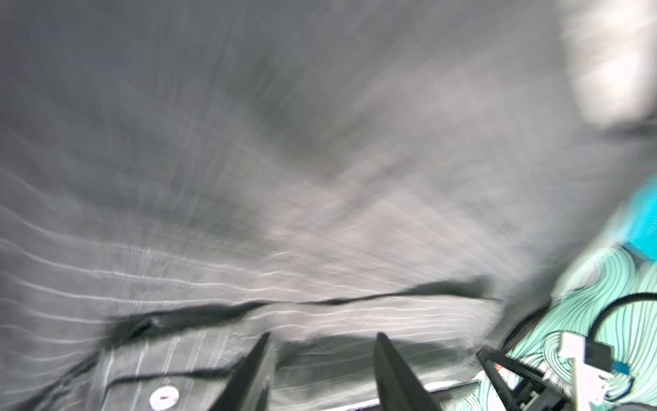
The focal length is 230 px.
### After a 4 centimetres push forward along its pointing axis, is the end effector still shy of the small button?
no

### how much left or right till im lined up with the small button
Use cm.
10.1 centimetres to the left, roughly.

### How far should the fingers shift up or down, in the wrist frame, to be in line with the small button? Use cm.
Target offset 7.8 centimetres down.

